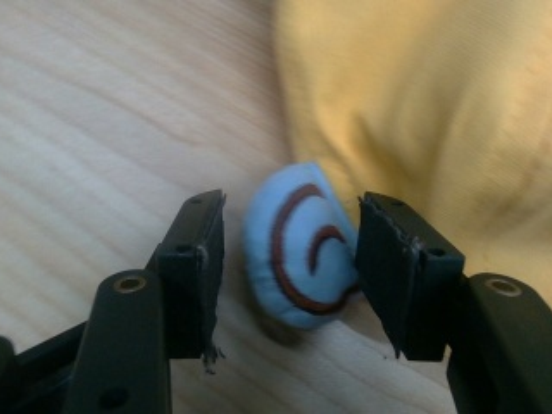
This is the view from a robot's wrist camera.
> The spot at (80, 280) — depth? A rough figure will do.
97 millimetres, roughly.
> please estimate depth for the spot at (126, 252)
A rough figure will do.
Looks like 104 millimetres.
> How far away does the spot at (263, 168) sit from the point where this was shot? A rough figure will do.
It's roughly 130 millimetres from the lens.
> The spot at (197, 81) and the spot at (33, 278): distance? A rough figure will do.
I get 85 millimetres.
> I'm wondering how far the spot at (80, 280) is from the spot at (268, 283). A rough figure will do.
roughly 50 millimetres
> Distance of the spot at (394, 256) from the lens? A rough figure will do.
It's 79 millimetres away.
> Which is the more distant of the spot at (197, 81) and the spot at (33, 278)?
That's the spot at (197, 81).
